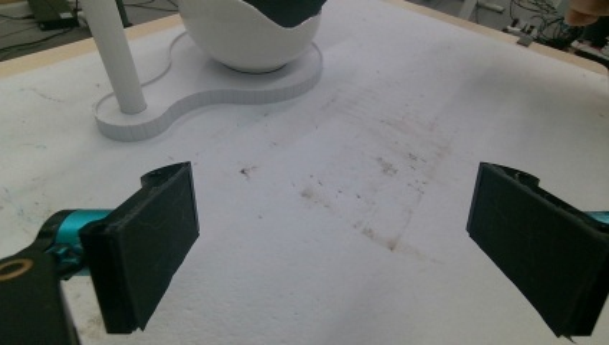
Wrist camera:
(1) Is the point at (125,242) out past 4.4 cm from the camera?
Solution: yes
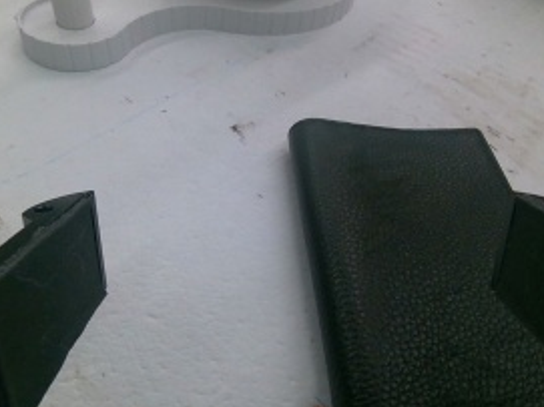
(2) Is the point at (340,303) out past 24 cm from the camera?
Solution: no
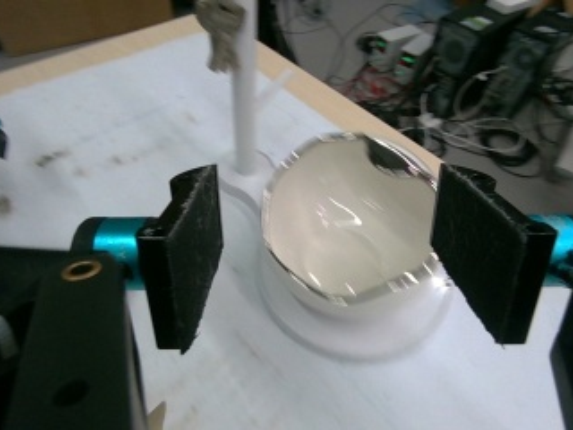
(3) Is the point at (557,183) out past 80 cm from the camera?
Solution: yes
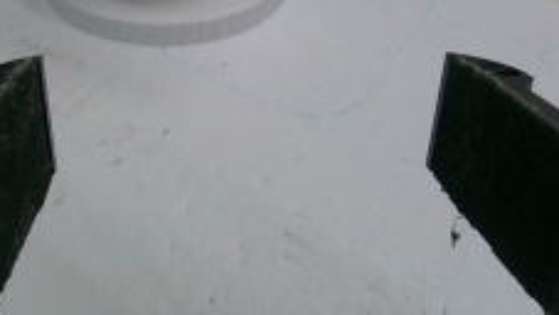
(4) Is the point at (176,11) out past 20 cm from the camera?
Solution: yes
